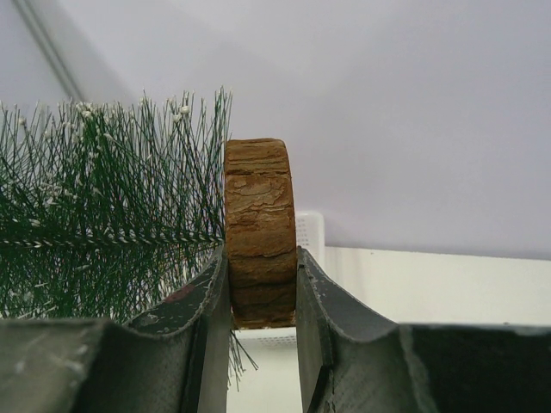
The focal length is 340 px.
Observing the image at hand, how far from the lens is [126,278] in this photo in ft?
0.53

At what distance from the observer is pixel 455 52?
53.7 centimetres

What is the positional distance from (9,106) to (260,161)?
33.76 inches

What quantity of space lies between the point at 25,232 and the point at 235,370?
0.56m

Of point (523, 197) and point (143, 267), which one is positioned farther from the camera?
point (523, 197)

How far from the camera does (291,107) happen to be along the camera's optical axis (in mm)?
693

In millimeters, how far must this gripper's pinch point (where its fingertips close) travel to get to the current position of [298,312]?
36

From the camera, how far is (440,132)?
24.32 inches

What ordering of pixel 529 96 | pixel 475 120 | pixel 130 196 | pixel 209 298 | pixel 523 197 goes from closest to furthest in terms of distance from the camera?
pixel 209 298 < pixel 130 196 < pixel 529 96 < pixel 475 120 < pixel 523 197

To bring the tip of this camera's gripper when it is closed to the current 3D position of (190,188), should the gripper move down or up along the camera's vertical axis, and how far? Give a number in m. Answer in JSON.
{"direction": "up", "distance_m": 0.030}

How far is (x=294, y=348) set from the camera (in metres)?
0.66

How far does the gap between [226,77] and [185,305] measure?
27.22 inches

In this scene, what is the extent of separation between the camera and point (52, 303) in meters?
0.16

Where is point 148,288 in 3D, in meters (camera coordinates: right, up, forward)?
(-0.061, -0.038, 0.163)

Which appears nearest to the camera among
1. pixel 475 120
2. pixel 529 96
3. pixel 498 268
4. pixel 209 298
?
pixel 209 298

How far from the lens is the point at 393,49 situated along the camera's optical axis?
0.56 metres

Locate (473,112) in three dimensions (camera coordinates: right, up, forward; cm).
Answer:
(34.2, 16.8, 57.9)

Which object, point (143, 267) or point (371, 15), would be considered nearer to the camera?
point (143, 267)

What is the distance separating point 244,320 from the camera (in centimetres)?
13.1

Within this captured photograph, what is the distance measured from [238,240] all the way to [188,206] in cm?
4.8

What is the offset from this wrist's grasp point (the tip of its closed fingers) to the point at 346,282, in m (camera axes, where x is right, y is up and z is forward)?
(0.165, -0.146, 0.618)

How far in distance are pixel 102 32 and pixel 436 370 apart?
35.80 inches

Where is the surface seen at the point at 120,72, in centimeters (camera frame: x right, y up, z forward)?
(-36.7, 32.3, 79.1)

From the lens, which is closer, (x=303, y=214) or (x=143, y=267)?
(x=143, y=267)

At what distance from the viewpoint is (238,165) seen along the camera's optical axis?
13.1 cm

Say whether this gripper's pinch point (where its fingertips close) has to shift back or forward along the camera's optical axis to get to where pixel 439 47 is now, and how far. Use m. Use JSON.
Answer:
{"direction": "forward", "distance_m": 0.391}

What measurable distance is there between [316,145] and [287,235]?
0.62 meters
